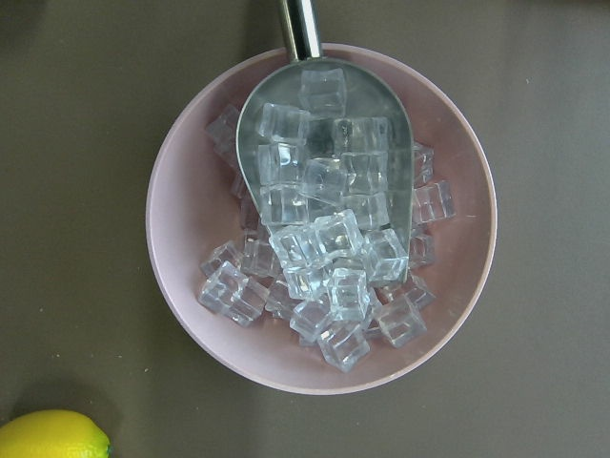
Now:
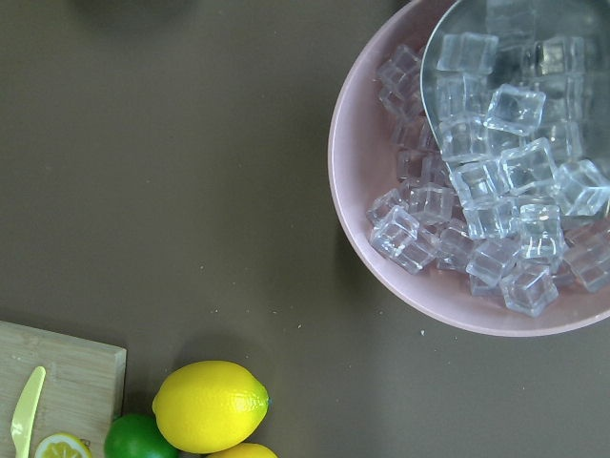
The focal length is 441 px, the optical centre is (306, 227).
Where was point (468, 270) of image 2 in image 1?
[291, 325]
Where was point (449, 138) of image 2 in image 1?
[269, 203]
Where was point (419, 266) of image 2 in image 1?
[250, 319]
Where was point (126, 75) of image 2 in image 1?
out of view
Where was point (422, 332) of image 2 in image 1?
hidden
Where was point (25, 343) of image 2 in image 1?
out of view
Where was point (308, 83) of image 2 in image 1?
[155, 123]
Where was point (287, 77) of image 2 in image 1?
[133, 116]
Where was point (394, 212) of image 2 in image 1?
[221, 268]
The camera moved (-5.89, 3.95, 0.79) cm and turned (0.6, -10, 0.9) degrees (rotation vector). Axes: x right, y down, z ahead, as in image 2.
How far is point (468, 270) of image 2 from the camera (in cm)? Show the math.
Match in image 1: (291, 325)
Lens distortion: small
Corrected for the turn = (291, 325) rotated by (-0.6, 10, -0.9) degrees = (370, 330)
Disparity in x = 370 - 468 = -98 px
Pixels from centre = 370 - 306 = 64 px
Depth = (focal length * move right - pixels from centre * move ahead) / disparity = (441 * (-5.89) - 64 * 0.79) / (-98) = (-2597.49 - 50.56) / (-98) = -2648.05 / (-98) = 27.0 cm
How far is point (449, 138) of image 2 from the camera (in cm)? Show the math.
Match in image 1: (269, 203)
Lens distortion: small
Corrected for the turn = (269, 203) rotated by (-0.6, 10, -0.9) degrees = (346, 208)
Disparity in x = 346 - 449 = -103 px
Pixels from centre = 346 - 306 = 40 px
Depth = (focal length * move right - pixels from centre * move ahead) / disparity = (441 * (-5.89) - 40 * 0.79) / (-103) = (-2597.49 - 31.6) / (-103) = -2629.09 / (-103) = 25.5 cm
